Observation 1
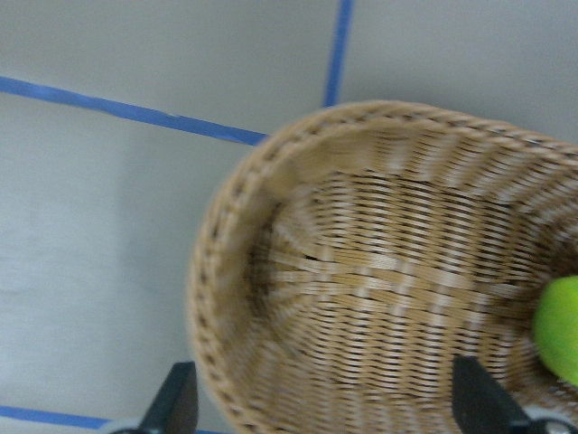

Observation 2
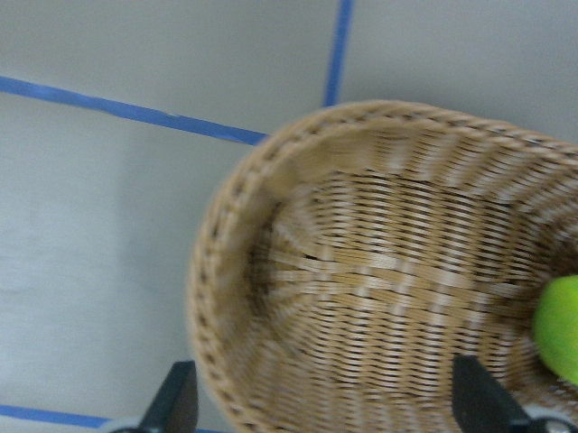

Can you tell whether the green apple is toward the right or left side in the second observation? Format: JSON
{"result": "right"}

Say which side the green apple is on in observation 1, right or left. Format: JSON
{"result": "right"}

